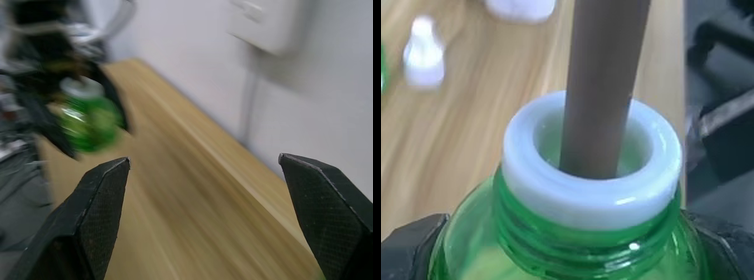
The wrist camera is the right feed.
**Question:** Can you tell me whether the spot at (463, 8) or the spot at (391, 167) is closer to the camera? Answer in a sentence.
**Answer:** In the comparison between the spot at (463, 8) and the spot at (391, 167), the closer to the camera is the spot at (391, 167).

**Question:** Compared to the spot at (580, 251), how much farther from the lens is the spot at (433, 53)? Answer in a sentence.
**Answer:** The spot at (433, 53) is farther from the camera than the spot at (580, 251) by 248mm.

**Question:** How much is the distance from the spot at (753, 246) to the spot at (580, 251)? Answer in a sentence.
**Answer:** Measured point to point, the spot at (753, 246) and the spot at (580, 251) are 31mm apart.

**Question:** How far is the spot at (396, 187) from me, looking through this camera? Answer in a sentence.
**Answer:** The camera sees the spot at (396, 187) at a depth of 270mm.

**Question:** Quick one: depth of the spot at (568, 238)? Answer in a sentence.
**Answer:** Along the camera's viewing axis, the spot at (568, 238) is 62mm out.

**Question:** What's the camera's distance to the spot at (753, 246)? Answer in a sentence.
**Answer:** The estimated depth of the spot at (753, 246) from the camera is 79mm.

